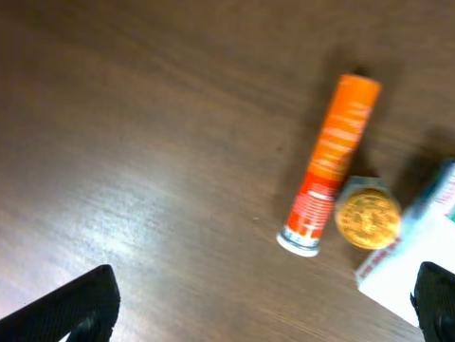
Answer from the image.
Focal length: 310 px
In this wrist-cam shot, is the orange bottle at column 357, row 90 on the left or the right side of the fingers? right
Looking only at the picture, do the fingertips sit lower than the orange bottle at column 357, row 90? yes
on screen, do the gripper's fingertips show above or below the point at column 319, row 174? below
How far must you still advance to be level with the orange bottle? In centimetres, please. 14.1 centimetres
